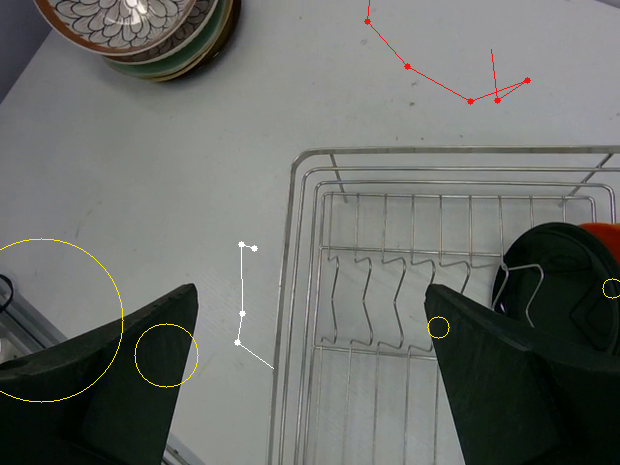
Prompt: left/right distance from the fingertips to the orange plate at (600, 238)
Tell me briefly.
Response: Close to 23.4 cm to the right.

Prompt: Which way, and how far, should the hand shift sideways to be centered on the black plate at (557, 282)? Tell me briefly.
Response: About 21.3 cm to the right, I think.

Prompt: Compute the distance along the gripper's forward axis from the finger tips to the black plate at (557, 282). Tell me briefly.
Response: 10.4 cm forward.

